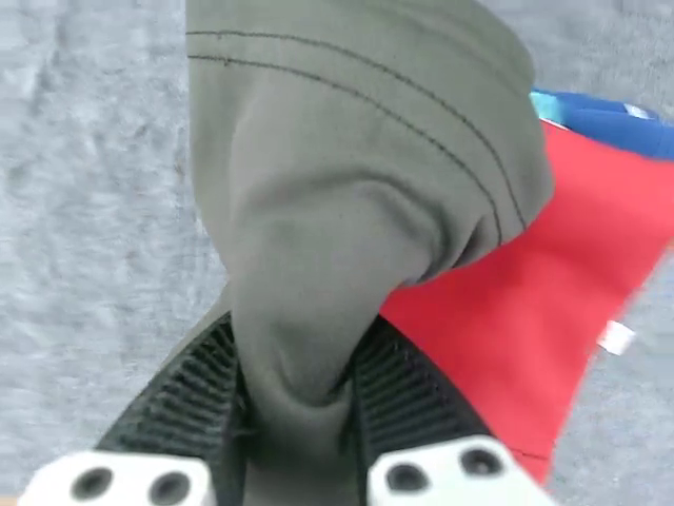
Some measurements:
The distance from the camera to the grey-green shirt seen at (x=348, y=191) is 10.3 centimeters.
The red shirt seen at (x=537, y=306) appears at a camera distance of 19.9 centimeters.
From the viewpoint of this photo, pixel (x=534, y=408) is 21.4 centimeters away.
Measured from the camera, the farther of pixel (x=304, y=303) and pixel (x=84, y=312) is pixel (x=84, y=312).
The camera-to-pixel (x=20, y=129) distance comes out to 22.3 centimeters.
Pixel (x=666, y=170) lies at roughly 17.1 centimeters from the camera.
